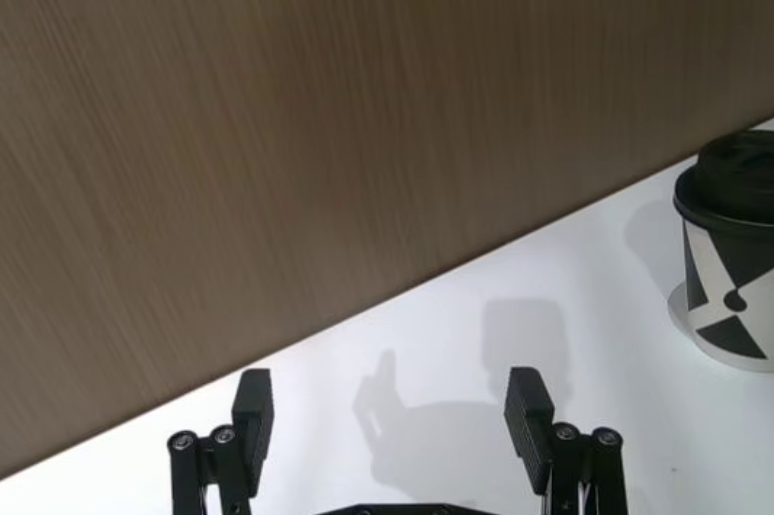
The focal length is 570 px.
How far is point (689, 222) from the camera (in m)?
0.281
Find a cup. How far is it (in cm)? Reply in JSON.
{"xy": [755, 198], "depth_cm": 24.7}
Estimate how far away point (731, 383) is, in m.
0.287
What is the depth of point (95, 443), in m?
0.333
